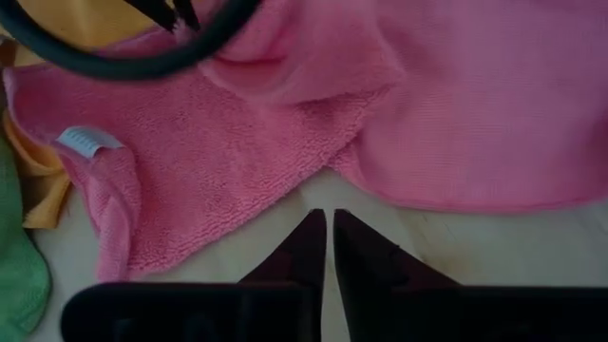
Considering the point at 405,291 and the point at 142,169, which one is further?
the point at 142,169

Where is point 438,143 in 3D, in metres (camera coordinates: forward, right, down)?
(0.172, 0.074, -0.017)

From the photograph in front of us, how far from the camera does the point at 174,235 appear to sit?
0.630 ft

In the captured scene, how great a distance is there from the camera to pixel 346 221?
94 mm

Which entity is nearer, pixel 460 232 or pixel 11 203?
pixel 460 232

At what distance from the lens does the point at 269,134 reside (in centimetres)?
18.6

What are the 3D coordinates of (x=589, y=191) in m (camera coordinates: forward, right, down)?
(0.149, 0.139, 0.009)

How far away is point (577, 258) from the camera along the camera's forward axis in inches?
6.10

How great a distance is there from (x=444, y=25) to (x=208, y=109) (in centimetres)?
14.9

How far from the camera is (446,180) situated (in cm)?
16.9

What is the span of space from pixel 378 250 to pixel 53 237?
24.4cm

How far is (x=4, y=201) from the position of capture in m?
0.202

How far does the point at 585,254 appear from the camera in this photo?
0.155 m

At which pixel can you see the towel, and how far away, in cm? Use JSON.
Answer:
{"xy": [456, 113], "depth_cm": 17.0}

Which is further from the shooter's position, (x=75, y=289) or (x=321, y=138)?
(x=75, y=289)

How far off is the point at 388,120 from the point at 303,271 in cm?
13.5

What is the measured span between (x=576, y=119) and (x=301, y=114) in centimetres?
14.4

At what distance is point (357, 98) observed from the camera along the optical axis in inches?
6.84
